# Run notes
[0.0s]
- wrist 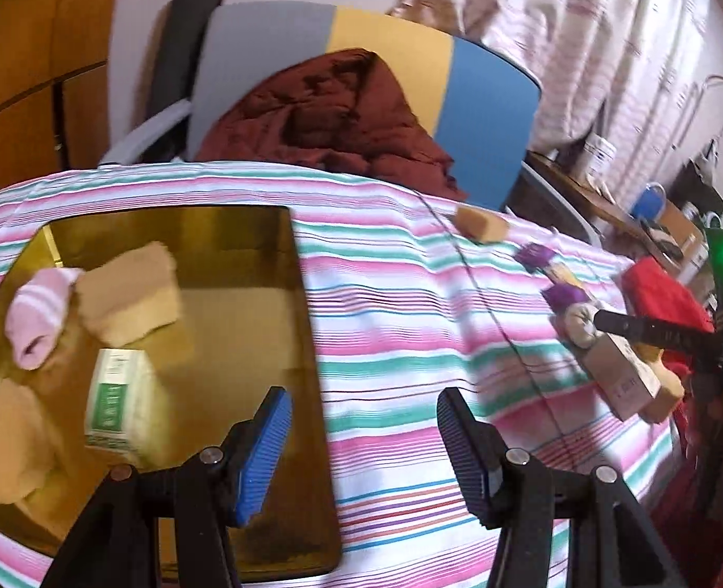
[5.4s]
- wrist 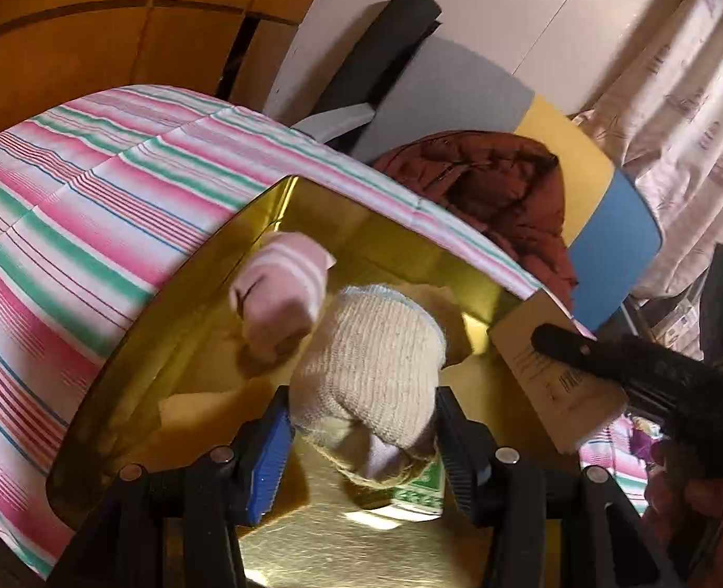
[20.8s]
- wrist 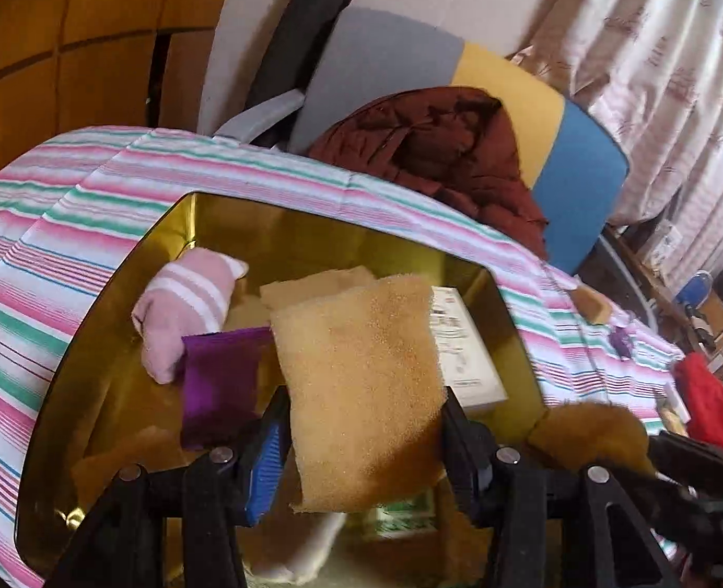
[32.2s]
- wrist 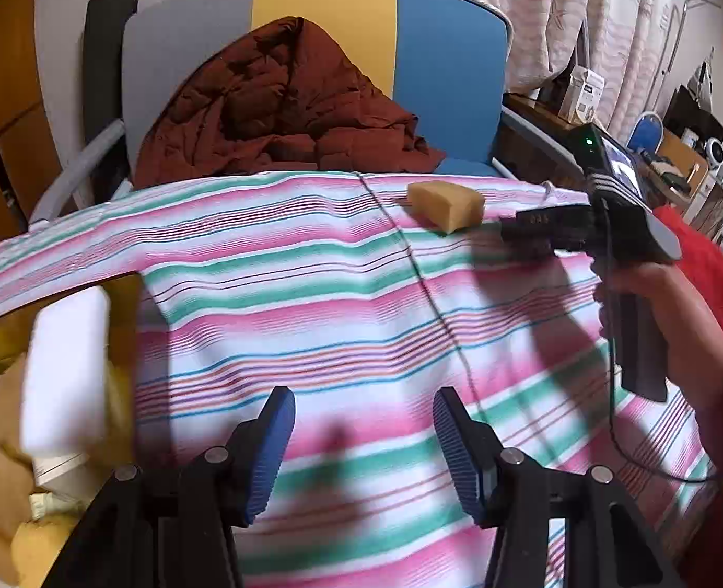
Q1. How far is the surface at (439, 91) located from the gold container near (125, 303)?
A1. Around 923 millimeters.

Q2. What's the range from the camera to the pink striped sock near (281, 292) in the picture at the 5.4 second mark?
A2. Around 170 millimeters.

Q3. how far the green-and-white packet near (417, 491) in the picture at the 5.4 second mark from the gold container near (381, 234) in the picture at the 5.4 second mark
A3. Around 204 millimeters.

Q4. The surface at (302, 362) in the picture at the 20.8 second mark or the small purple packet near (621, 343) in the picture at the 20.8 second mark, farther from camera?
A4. The small purple packet near (621, 343) in the picture at the 20.8 second mark.

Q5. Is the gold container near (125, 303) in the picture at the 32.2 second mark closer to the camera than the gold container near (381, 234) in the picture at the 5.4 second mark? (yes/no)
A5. Yes.

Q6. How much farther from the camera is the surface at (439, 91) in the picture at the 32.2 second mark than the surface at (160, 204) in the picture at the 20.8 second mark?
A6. 491 millimeters.

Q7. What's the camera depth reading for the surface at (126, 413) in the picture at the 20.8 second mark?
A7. Around 141 millimeters.

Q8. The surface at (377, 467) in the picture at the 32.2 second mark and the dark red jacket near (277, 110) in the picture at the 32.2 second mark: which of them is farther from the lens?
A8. The dark red jacket near (277, 110) in the picture at the 32.2 second mark.

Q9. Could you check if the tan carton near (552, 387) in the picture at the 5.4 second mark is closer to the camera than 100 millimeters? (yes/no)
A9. No.

